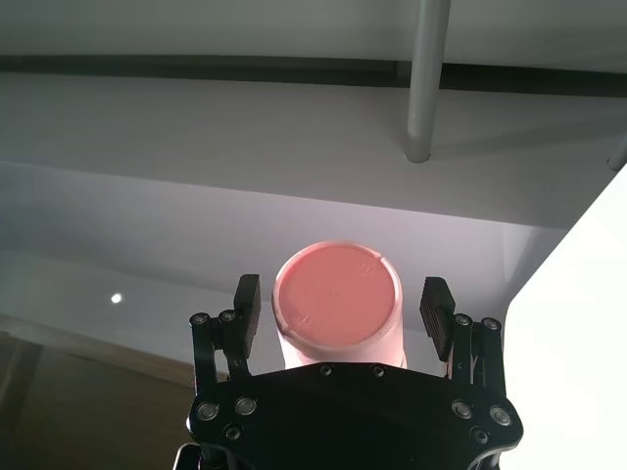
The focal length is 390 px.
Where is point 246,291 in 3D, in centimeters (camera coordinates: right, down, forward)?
(-2.9, 2.2, 16.2)

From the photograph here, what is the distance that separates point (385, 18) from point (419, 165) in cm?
31.5

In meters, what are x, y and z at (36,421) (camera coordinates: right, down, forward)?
(-0.851, 0.556, 1.166)

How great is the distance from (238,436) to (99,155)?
0.975 m

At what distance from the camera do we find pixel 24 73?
120.3cm

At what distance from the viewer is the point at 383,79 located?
934mm

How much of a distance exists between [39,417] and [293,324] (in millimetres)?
1414

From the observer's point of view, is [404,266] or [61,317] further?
[61,317]

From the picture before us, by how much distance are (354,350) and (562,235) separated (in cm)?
62.7

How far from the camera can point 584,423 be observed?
41.4 centimetres

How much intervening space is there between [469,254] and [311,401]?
2.282 ft

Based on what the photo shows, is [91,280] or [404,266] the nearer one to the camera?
[404,266]

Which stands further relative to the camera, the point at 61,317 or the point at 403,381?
the point at 61,317

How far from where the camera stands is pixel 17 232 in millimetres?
1268

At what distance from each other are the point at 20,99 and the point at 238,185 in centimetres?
83.2

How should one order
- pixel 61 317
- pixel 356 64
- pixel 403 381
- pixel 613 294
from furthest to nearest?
pixel 61 317
pixel 356 64
pixel 613 294
pixel 403 381

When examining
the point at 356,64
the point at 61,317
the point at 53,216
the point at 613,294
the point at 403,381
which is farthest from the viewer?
the point at 61,317

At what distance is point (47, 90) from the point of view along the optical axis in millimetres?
1122

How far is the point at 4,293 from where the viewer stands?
1329mm

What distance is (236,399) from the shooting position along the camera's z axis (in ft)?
0.358

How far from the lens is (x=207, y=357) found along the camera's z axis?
130 millimetres

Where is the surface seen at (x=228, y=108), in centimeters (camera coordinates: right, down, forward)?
(-21.3, -32.1, 94.4)

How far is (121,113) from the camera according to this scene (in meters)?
0.995
